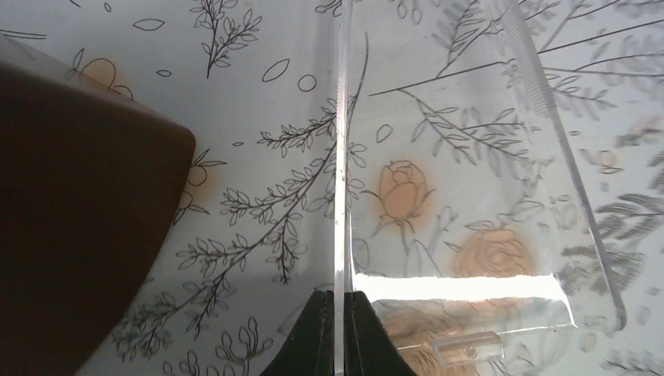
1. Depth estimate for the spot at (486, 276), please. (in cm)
11.2 centimetres
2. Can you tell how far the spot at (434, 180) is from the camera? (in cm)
11.3 centimetres
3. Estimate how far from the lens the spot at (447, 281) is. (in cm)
11.1 centimetres
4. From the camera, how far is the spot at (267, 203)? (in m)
0.111 metres
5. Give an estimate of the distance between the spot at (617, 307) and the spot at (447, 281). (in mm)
59 millimetres
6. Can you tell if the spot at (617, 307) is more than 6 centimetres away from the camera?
Yes
